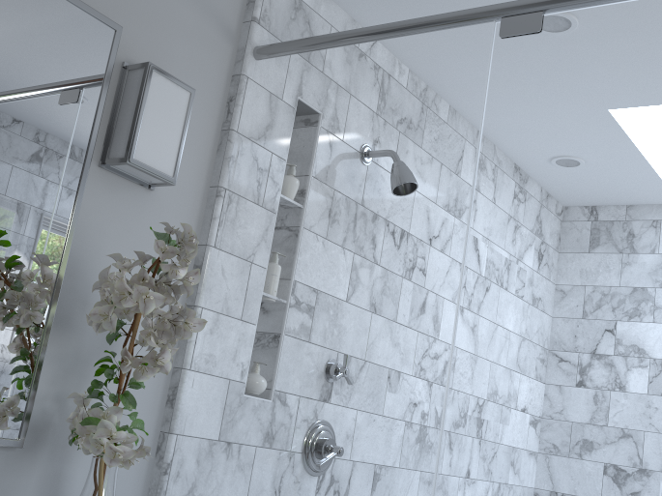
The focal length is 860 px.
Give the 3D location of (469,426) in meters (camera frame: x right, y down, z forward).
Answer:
(0.88, 1.14, 5.49)

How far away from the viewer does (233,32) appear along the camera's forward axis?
2356 millimetres

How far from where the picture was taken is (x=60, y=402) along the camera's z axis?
1.89m

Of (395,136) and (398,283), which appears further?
(395,136)

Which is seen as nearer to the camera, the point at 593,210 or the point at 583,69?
the point at 583,69

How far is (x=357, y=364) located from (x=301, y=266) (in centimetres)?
78

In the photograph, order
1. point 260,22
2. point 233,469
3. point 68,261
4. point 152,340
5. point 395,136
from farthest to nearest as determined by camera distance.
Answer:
1. point 395,136
2. point 233,469
3. point 260,22
4. point 68,261
5. point 152,340

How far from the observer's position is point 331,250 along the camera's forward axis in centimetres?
577

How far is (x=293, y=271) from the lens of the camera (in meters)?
5.65

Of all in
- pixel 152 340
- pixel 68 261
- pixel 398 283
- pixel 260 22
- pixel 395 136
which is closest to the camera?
pixel 152 340

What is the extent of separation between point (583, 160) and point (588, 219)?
0.53m

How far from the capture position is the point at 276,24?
245 centimetres

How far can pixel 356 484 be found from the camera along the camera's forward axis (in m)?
4.89

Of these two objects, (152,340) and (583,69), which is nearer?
(152,340)

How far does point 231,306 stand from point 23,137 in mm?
3758

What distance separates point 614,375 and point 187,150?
452 centimetres

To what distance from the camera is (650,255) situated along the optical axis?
6.35 metres

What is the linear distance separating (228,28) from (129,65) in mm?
408

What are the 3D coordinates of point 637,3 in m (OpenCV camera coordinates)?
(2.06, -1.65, 5.82)

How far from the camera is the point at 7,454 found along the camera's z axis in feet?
5.85

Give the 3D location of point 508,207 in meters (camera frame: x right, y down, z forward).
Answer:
(1.34, -0.31, 6.52)

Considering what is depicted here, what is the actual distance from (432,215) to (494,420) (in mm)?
1486

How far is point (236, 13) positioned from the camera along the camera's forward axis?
236cm
